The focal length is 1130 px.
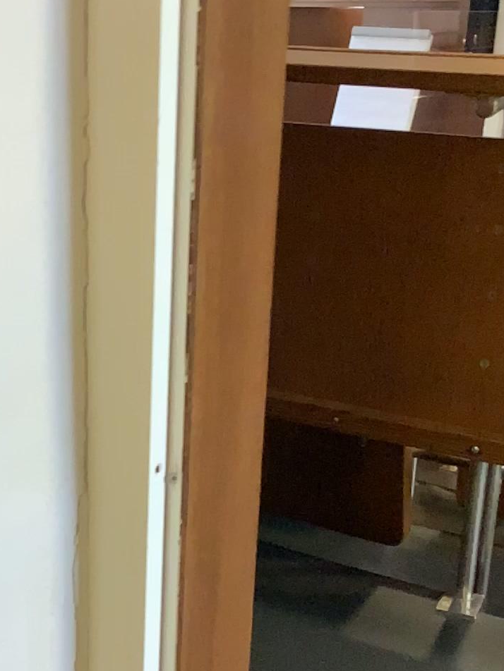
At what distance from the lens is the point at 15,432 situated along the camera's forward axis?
685mm

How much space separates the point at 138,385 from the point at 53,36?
21cm

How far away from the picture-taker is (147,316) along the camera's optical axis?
686 mm

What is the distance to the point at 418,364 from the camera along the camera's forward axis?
163 cm

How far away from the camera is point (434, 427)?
164 centimetres

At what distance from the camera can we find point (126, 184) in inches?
26.4

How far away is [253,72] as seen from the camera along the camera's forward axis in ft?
2.32

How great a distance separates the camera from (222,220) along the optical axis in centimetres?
73

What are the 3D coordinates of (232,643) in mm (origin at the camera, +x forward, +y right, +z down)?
(838, -14, 234)

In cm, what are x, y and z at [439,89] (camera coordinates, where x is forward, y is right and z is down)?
(144, 23, -31)

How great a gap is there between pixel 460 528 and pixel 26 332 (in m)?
1.26

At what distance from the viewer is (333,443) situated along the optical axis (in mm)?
1879

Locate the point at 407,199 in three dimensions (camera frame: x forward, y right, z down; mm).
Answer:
(1566, 212, -184)

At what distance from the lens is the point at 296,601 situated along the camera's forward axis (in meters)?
1.66
